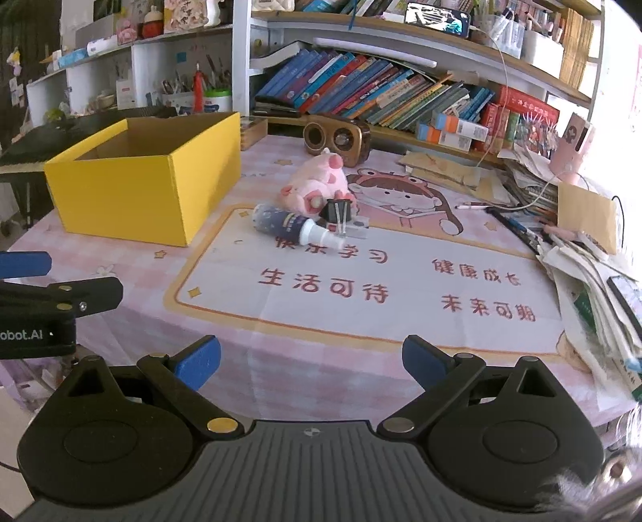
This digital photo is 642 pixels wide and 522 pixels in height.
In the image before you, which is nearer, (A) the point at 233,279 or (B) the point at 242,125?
(A) the point at 233,279

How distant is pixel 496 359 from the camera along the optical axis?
240mm

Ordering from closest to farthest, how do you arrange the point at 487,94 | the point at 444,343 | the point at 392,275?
the point at 444,343, the point at 392,275, the point at 487,94

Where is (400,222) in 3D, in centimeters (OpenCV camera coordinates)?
(13.0, -6.4, 41.3)

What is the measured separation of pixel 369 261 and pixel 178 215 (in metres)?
0.221

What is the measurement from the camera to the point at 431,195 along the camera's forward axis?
49.6 cm

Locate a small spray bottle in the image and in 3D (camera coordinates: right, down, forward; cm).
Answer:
[293, 227], at (-1.8, -4.4, 33.4)

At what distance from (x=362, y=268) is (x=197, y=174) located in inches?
8.68

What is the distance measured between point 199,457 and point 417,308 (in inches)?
10.82

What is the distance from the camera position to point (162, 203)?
295 millimetres

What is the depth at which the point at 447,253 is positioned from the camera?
365 mm

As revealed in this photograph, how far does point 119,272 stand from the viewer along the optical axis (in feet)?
0.965

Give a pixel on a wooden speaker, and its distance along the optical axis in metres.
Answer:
[336,139], 0.526 metres

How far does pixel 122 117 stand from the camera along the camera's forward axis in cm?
68.7

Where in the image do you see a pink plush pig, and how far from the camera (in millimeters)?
(317, 183), 355 millimeters

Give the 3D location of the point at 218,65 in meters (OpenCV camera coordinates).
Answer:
(-0.300, -0.662, 0.792)

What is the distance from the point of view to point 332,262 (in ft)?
1.092

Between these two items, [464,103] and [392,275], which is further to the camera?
[464,103]

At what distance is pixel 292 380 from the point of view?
25.1cm

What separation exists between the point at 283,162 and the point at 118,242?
336 millimetres

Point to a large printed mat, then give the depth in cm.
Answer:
[361,281], 31.3 cm

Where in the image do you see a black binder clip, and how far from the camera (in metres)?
(339, 213), 0.355 metres
